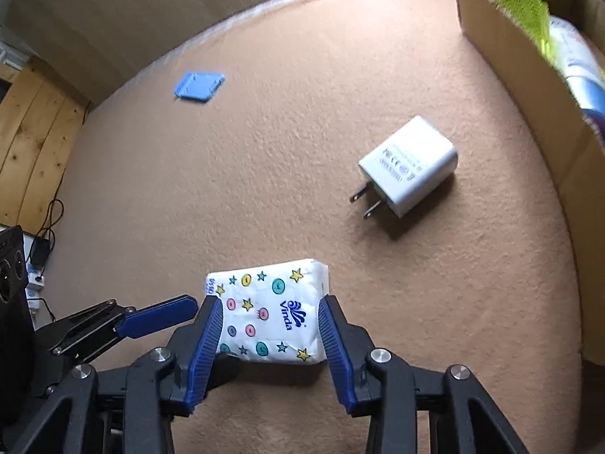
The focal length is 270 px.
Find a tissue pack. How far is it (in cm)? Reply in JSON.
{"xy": [273, 315], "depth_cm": 13.7}
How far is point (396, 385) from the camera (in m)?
0.062
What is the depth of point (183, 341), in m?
0.087
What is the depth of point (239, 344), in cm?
14.3
